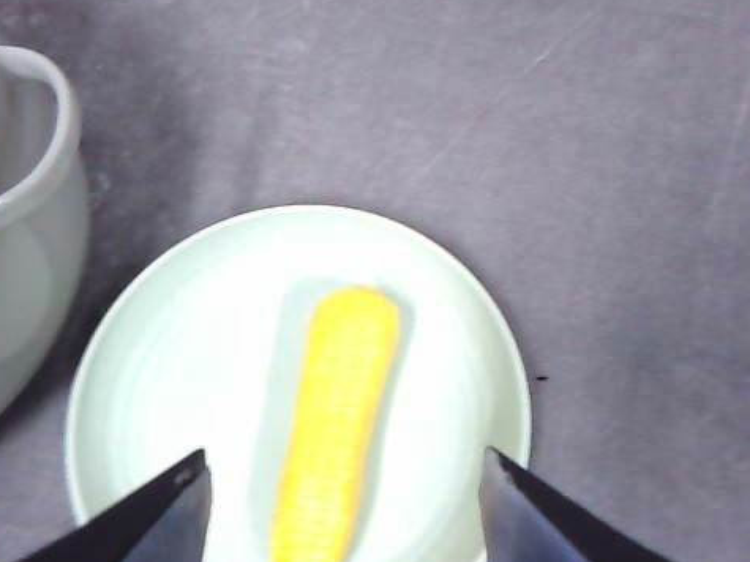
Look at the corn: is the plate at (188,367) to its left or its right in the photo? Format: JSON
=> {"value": "left"}
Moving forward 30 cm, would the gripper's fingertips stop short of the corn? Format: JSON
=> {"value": false}
